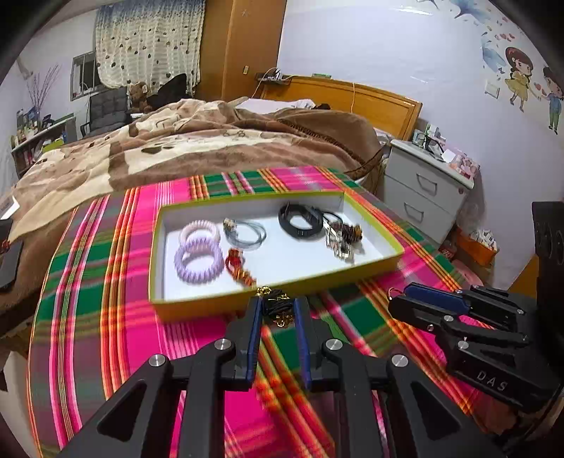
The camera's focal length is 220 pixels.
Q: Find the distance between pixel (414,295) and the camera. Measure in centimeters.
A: 15 cm
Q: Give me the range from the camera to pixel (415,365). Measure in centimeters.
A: 6 cm
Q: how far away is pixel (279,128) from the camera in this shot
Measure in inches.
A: 37 in
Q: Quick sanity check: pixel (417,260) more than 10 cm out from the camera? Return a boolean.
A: true
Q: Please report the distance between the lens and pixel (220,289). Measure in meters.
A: 0.20 m
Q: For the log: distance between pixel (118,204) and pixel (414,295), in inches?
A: 17 in
